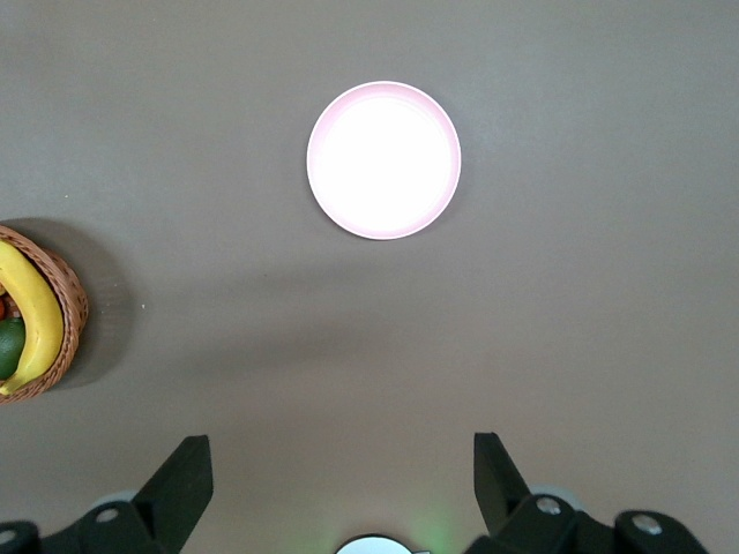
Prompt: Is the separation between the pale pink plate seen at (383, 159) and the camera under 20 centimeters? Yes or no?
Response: no

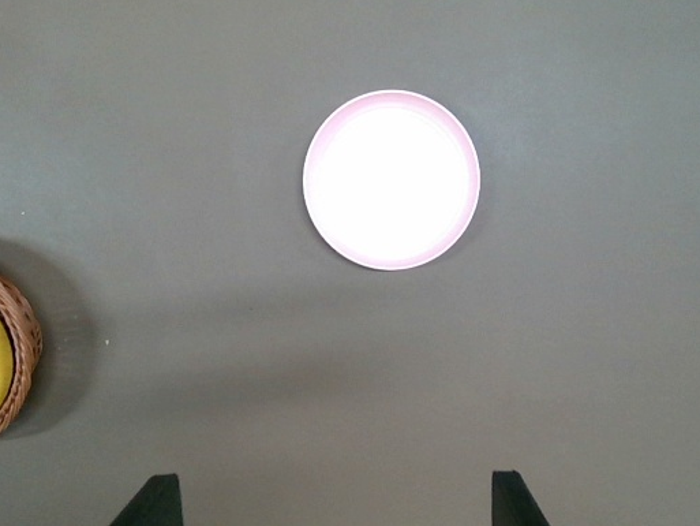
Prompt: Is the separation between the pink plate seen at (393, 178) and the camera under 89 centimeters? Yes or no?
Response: yes

